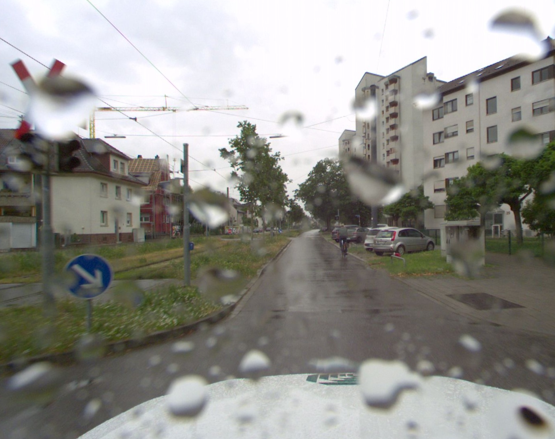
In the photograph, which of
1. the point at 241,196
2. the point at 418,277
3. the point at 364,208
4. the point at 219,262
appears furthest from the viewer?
the point at 364,208

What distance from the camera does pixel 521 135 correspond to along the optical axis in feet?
106

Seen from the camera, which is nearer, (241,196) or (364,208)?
(241,196)

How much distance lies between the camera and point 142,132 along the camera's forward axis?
5.85 meters

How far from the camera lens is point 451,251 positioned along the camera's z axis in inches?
549

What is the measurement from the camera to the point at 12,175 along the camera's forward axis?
4001 centimetres

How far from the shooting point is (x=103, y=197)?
41.4 m

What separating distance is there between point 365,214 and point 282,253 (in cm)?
5337

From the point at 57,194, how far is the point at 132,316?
123ft

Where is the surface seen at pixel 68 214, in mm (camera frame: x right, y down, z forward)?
(-18474, -423, 38791)

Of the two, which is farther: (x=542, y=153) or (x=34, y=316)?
(x=542, y=153)

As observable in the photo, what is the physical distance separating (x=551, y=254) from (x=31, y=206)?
40.3 meters

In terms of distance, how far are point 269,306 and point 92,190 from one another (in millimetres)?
36170

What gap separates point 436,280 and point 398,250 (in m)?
9.22

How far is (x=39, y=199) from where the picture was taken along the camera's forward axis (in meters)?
31.5

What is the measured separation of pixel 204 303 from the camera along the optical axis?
271 inches

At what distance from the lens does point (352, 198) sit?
7211 centimetres

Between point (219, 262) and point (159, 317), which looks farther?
point (219, 262)

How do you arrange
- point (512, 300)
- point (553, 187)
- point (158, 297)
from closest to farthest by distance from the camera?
1. point (158, 297)
2. point (512, 300)
3. point (553, 187)

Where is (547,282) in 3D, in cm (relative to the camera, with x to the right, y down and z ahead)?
(675, 155, 885)

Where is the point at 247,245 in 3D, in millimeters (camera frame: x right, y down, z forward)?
(-1425, 1396, 21728)

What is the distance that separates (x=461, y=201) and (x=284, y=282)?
55.1ft

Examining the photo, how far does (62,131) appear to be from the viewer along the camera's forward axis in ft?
21.3
